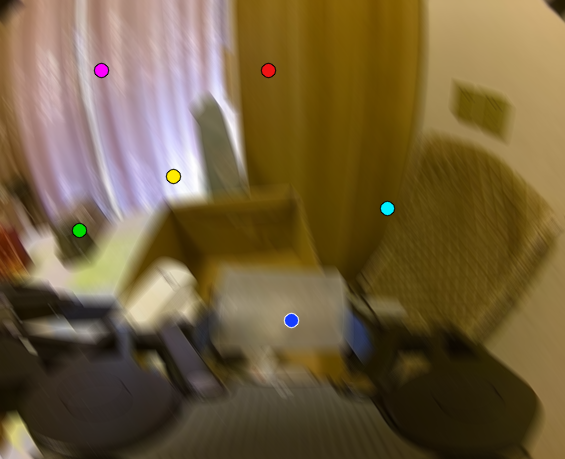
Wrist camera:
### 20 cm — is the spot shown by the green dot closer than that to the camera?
No.

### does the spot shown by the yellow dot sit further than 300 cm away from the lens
No.

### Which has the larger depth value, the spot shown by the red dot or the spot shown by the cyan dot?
The spot shown by the cyan dot.

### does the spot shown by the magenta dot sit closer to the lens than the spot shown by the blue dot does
No.

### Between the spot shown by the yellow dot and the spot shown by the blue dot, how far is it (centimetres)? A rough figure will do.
~151 cm.

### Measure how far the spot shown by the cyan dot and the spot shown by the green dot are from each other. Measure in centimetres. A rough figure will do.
~87 cm.

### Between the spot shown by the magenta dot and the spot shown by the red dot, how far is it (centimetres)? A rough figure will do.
~116 cm.

